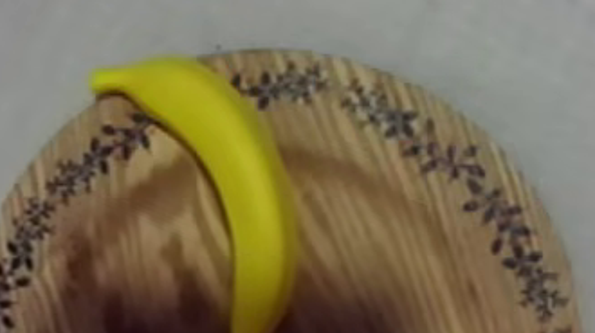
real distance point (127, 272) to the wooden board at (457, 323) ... 168 mm
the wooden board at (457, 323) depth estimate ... 331 mm
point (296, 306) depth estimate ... 341 mm
